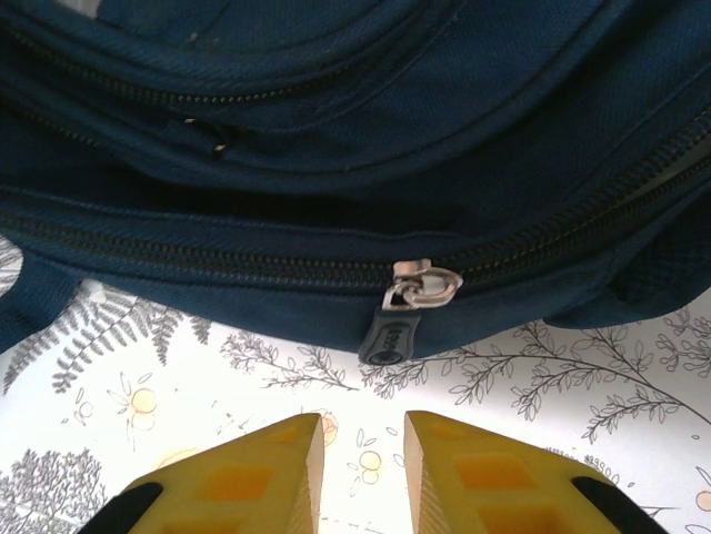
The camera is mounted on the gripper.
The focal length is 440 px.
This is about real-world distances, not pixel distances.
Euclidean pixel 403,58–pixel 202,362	14.0 cm
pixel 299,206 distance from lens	14.4 cm
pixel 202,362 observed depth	18.2 cm
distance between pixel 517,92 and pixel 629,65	2.8 cm
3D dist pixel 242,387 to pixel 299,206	8.4 cm
